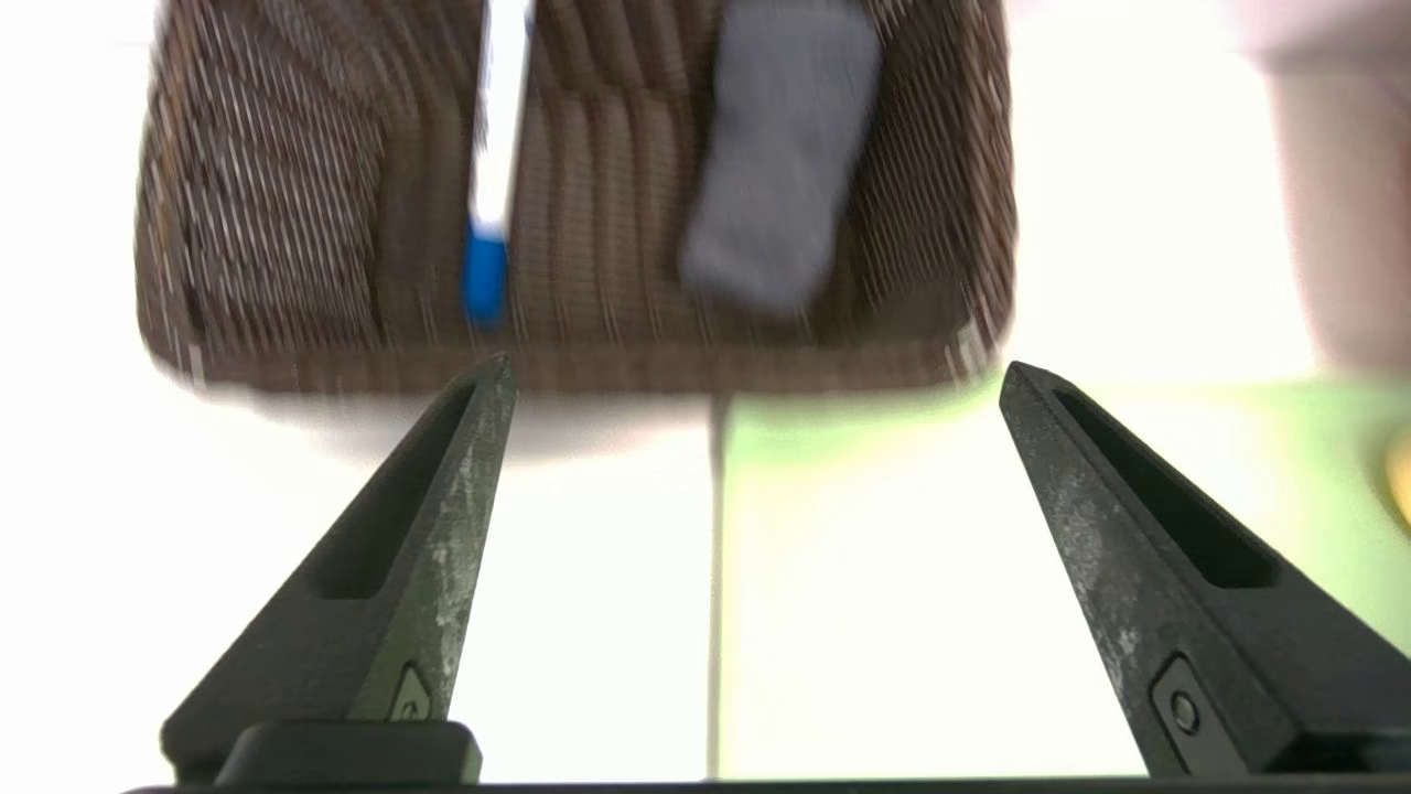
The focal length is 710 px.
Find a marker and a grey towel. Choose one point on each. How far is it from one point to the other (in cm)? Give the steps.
Marker: at (497, 108), depth ≈ 28.5 cm
Grey towel: at (800, 47), depth ≈ 27.9 cm
Difference in the image plane ≈ 12.3 cm
Depth difference = 28.5 - 27.9 = 0.6 cm
Distance = √(difference in the image plane² + depth difference²) = √(12.3² + 0.6²) = 12.3 cm
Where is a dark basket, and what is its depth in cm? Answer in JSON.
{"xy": [305, 150], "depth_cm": 30.0}
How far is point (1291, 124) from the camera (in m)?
0.35
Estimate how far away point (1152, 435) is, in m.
0.32
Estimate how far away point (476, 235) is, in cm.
29.8
